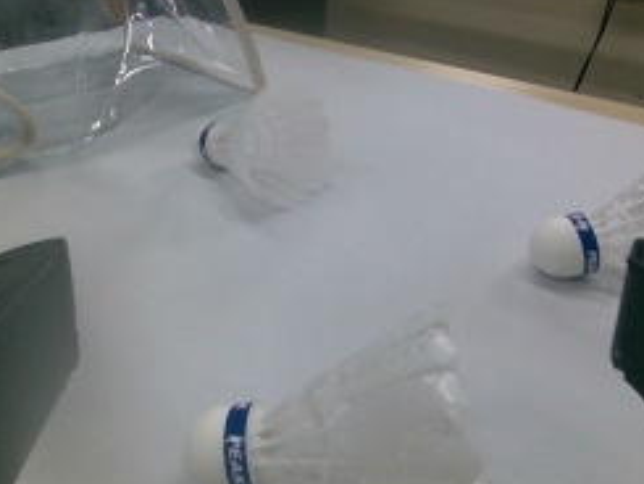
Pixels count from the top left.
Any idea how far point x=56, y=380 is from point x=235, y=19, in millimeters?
356
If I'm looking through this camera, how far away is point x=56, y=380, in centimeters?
8.0
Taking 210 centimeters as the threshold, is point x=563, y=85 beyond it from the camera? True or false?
false
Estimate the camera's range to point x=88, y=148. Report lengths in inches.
13.8
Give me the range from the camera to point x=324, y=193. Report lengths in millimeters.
309
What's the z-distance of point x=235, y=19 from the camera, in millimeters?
390
